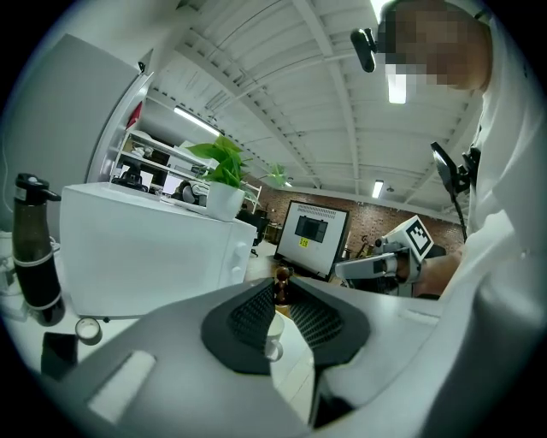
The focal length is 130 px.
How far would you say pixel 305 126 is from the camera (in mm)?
2143

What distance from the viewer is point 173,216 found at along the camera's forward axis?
208 mm

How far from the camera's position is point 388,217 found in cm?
350.2

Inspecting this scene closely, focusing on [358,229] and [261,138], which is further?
[358,229]

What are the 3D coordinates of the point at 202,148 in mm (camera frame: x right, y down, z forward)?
(-167, -157, 251)

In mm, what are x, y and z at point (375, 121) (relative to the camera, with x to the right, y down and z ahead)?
(1520, -1477, 1405)

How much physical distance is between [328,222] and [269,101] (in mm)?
2284

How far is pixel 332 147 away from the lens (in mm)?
2510

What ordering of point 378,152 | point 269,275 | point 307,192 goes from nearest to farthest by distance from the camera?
point 269,275, point 378,152, point 307,192

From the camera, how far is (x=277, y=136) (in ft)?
8.22

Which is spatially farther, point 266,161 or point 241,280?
point 266,161

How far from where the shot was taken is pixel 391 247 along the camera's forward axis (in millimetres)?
191

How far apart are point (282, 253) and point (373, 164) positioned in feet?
10.19

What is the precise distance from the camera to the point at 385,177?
8.844ft

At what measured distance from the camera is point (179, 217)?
21.7 cm

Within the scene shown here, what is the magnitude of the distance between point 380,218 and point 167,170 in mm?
6027

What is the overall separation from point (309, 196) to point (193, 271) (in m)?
5.03

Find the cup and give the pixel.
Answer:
(272, 338)
